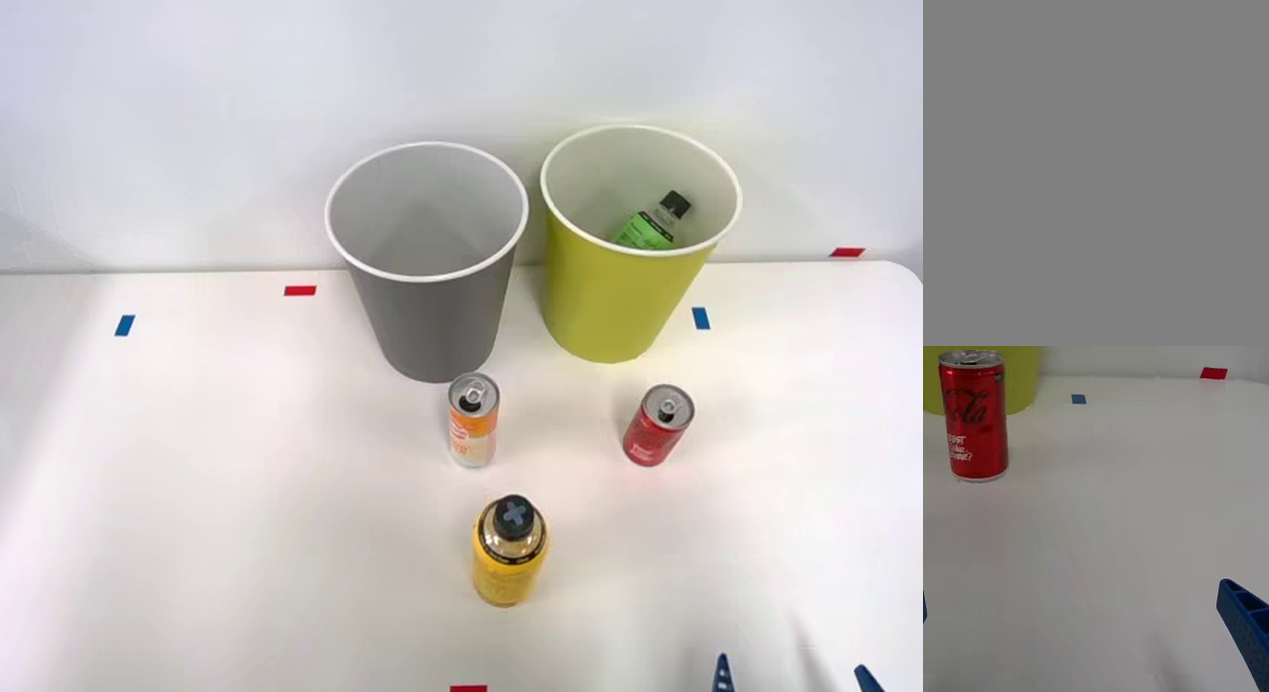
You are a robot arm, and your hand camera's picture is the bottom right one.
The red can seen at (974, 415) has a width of 4.9 cm.
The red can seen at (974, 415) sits 31.8 cm from the camera.
